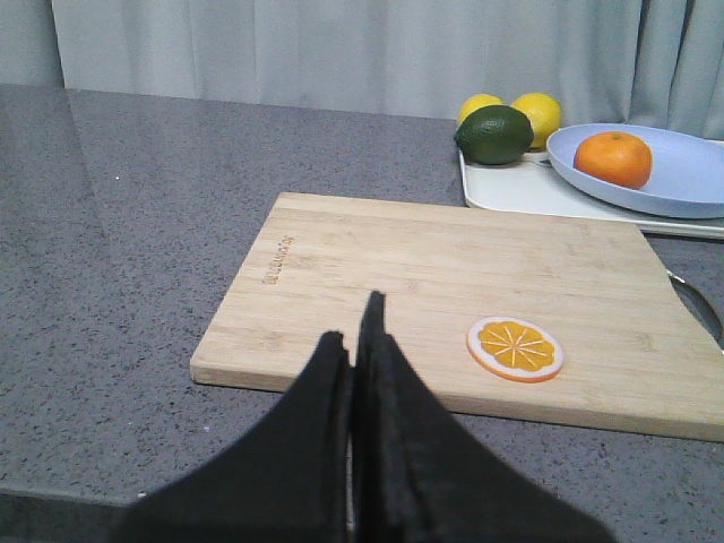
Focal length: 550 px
What's the camera's distance to the point at (1, 59), in cm? Round it.

83

What's the camera's distance to the point at (278, 246), in cm? Round it.

45

What's the camera's distance to the cutting board at (396, 284), in cm? Round it.

41

